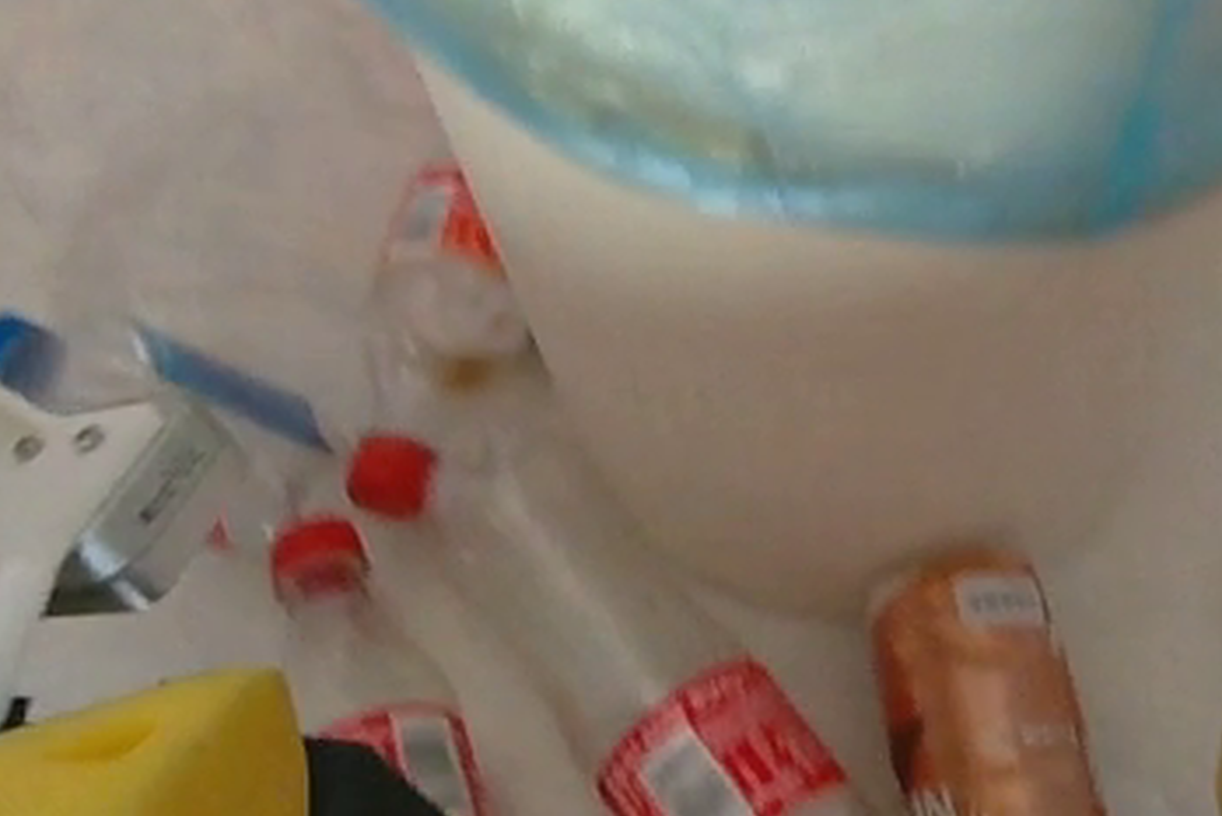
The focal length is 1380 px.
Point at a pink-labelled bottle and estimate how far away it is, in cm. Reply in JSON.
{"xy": [719, 775], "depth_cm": 37.2}
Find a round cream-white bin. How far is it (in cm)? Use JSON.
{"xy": [859, 215], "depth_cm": 26.1}
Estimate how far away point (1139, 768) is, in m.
0.426
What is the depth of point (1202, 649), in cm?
44.8
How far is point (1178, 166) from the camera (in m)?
0.271
